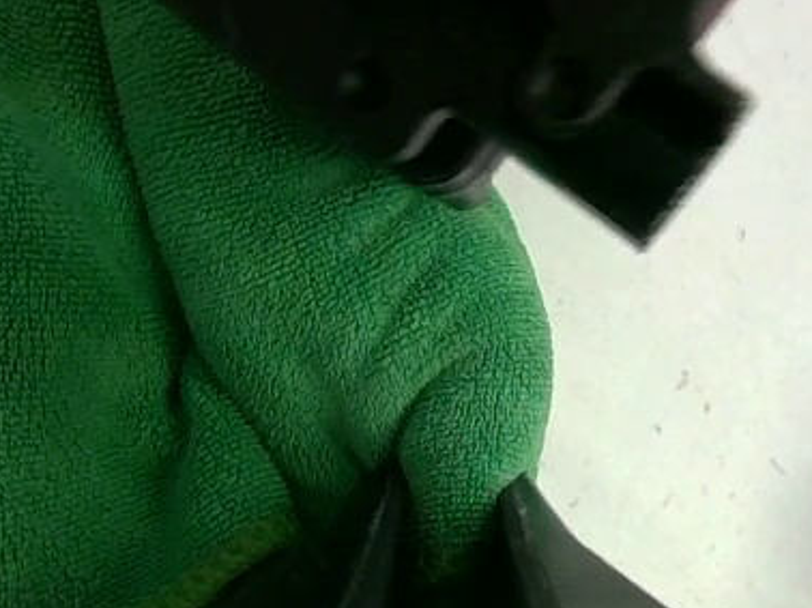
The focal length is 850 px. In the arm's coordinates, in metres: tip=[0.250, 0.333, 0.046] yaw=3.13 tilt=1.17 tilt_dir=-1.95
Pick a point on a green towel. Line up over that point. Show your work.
Green towel: at (99, 331)
Spot straight below the gripper: (353, 495)
Error right in the picture ~ -0.054 m
Error up in the picture ~ 0.025 m
Picture right, in the arm's axes = (cos(yaw), sin(yaw)) = (cos(3.13), sin(3.13)) = (-1.000, 0.012)
Picture up, in the arm's axes = (-sin(yaw), cos(yaw)) = (-0.012, -1.000)
Move = error right * picture right + error up * picture up = -0.054 * (-1.000, 0.012) + 0.025 * (-0.012, -1.000) = (0.054, -0.026) m
Goal = tip + move = (0.250, 0.333) + (0.054, -0.026) = (0.304, 0.307) m
Distance to move = sqrt(0.054**2 + (-0.026)**2) = 0.060 m
Already lined up (within 0.02 m)? 0.060 >= 0.02, so no
